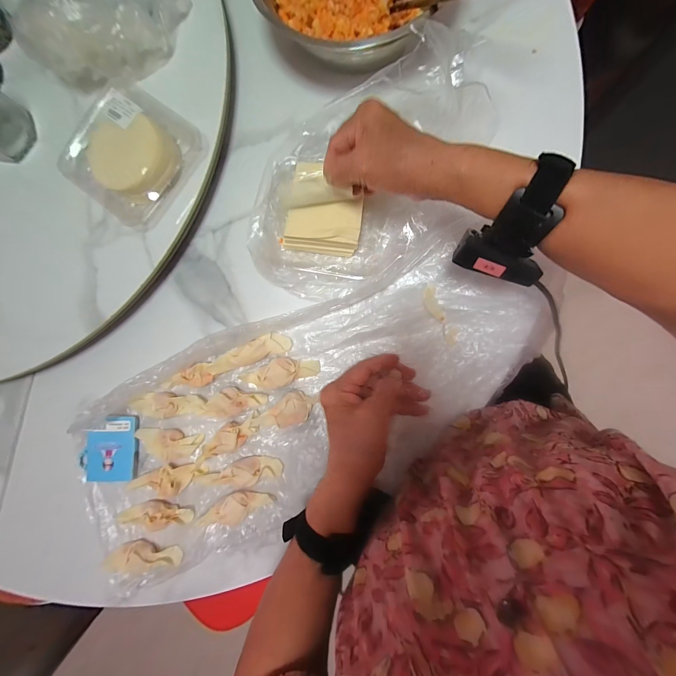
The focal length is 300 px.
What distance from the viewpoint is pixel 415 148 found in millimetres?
226

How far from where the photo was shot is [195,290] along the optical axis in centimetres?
37.5

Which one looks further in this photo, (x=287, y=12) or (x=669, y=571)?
(x=287, y=12)

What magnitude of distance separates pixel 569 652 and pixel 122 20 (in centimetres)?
59.0

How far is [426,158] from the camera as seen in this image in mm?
225

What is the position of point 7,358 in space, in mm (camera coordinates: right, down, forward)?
(-440, 27, 400)

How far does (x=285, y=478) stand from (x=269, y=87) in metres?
0.473

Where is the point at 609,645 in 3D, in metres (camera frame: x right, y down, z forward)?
(0.111, 0.126, 0.123)

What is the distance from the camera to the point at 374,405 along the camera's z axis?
251 mm

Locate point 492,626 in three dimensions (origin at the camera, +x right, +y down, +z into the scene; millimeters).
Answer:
(77, 143, 149)

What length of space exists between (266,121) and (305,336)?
0.275 metres

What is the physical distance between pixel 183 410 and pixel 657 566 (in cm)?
40.1

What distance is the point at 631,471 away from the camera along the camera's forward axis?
184mm

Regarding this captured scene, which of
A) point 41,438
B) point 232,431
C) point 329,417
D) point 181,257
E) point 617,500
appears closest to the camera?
point 617,500

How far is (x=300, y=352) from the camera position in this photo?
348 millimetres

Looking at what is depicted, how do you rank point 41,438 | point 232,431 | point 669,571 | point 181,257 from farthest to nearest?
1. point 41,438
2. point 181,257
3. point 232,431
4. point 669,571

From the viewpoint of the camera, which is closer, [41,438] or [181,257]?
[181,257]

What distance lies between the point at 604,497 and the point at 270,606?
0.265 meters

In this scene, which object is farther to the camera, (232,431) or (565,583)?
(232,431)

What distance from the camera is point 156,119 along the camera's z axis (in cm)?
34.1

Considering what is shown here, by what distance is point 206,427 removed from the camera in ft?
1.186

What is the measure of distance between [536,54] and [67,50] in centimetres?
50.8

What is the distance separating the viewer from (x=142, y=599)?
0.349 m
